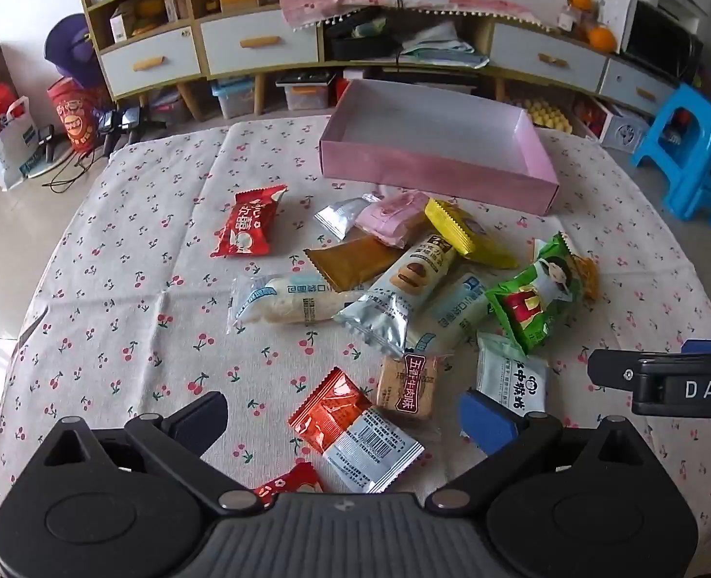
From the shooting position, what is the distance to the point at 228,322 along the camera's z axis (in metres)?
0.265

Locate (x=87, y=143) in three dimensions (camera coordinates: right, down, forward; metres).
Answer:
(-1.052, -0.602, 1.057)

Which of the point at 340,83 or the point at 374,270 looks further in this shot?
the point at 340,83

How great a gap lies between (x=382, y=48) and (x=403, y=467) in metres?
1.133

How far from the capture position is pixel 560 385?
0.236 meters

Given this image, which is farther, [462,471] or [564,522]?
[462,471]

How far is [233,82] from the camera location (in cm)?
104.9

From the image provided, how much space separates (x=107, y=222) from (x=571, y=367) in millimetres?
490

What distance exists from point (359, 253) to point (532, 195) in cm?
20.3

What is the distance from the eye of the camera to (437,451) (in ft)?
0.678

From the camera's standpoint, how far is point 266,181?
1.215 feet

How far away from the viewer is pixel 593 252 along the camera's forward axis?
0.322 m

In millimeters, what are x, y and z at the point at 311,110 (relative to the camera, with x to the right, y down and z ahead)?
(-146, -622, 1141)

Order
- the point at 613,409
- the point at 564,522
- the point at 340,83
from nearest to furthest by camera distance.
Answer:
the point at 564,522 < the point at 613,409 < the point at 340,83

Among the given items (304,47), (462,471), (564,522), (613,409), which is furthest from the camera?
(304,47)

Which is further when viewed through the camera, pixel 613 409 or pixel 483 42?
pixel 483 42

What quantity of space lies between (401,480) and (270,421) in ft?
0.301

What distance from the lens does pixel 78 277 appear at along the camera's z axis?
0.969ft

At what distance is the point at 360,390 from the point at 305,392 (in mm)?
44

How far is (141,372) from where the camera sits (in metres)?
0.237

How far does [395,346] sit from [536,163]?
314 mm

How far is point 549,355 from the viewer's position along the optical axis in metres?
0.252

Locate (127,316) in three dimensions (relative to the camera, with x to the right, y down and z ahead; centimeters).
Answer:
(-19.7, 2.1, 26.7)
